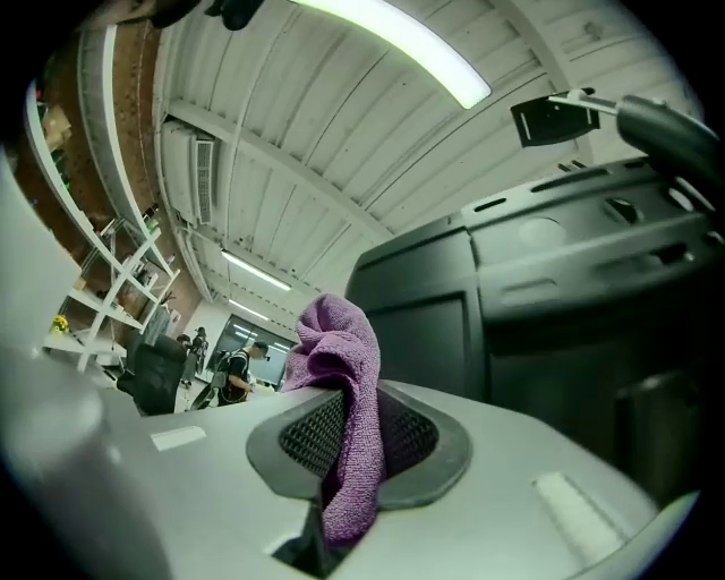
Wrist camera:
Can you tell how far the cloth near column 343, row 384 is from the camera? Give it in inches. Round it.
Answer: around 4 inches
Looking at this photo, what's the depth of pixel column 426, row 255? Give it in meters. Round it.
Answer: around 0.27 meters
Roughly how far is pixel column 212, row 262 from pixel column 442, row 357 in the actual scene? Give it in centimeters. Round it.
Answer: around 460 centimeters
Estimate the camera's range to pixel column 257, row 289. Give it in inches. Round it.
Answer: around 145 inches
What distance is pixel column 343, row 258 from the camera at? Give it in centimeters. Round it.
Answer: around 231 centimeters
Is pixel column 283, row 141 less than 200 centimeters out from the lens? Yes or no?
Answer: yes
